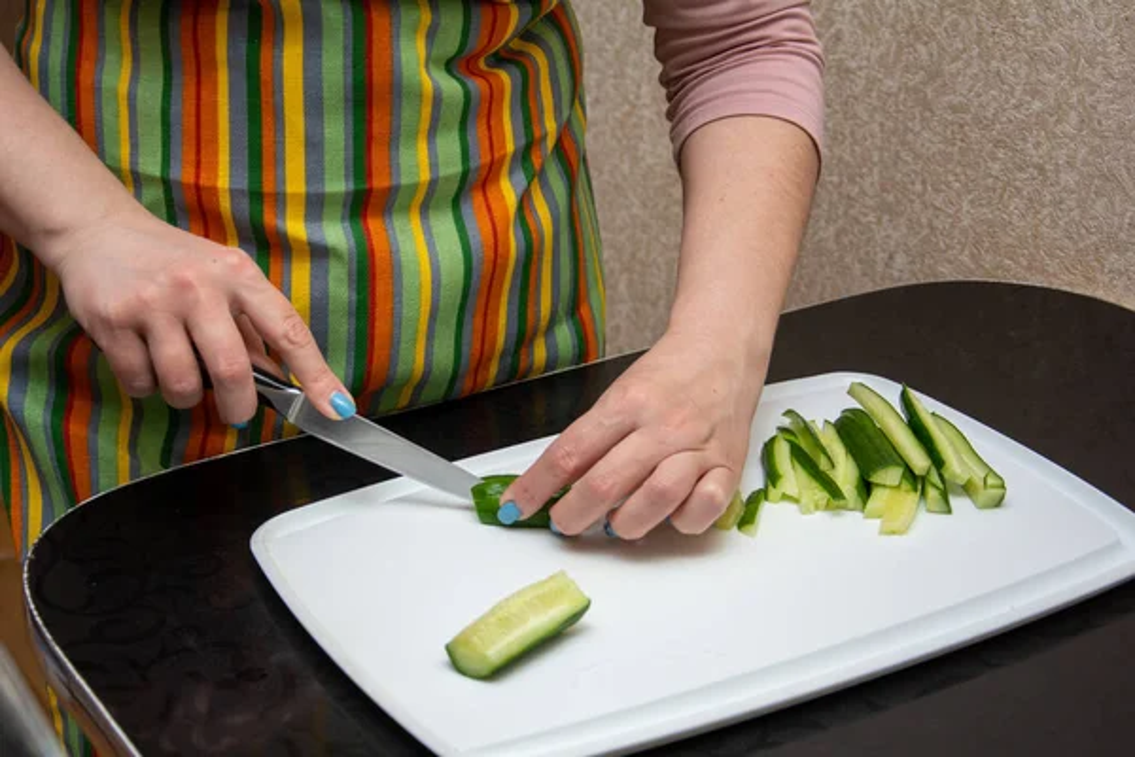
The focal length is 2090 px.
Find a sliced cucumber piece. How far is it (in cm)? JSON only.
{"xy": [517, 625], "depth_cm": 103.7}
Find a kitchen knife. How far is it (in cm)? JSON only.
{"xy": [364, 438], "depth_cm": 118.5}
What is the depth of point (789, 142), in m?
1.32
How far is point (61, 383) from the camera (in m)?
1.26
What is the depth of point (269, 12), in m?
1.19
